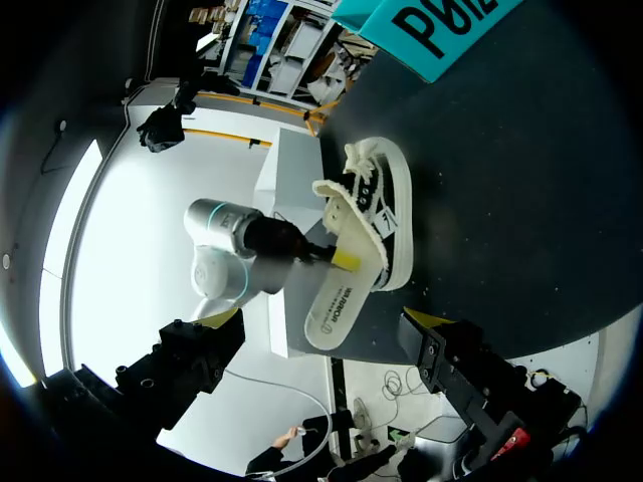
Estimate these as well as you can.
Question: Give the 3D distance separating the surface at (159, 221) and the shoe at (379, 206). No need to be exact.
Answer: approx 175 cm

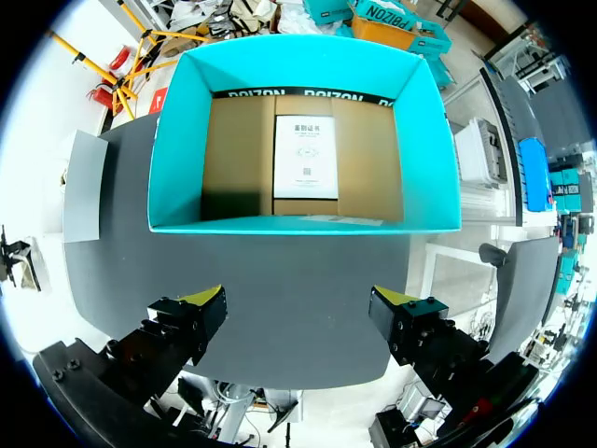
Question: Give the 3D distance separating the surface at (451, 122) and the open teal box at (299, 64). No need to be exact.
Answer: approx 42 cm

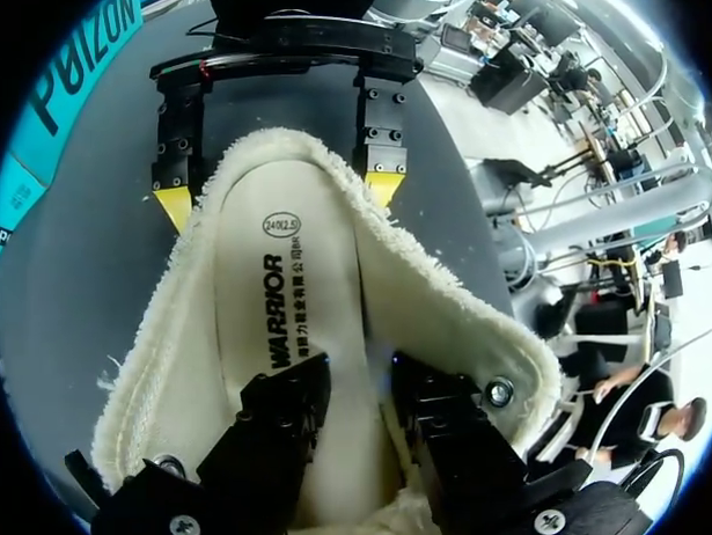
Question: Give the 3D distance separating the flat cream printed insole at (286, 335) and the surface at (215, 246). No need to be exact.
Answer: approx 5 cm

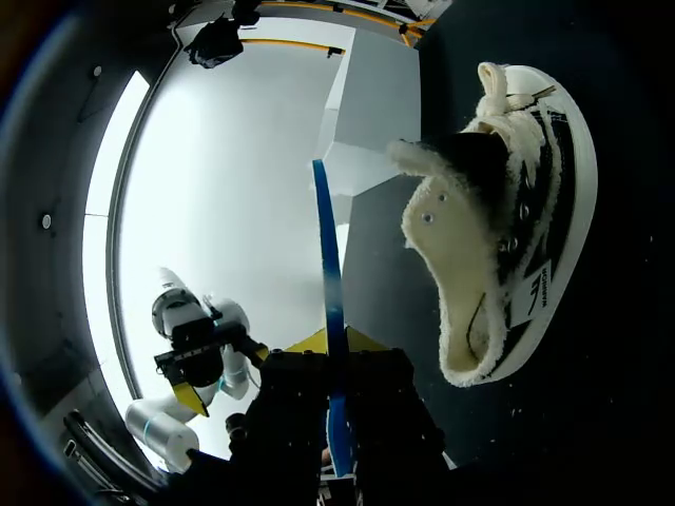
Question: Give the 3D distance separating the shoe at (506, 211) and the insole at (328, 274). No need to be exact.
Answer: approx 9 cm

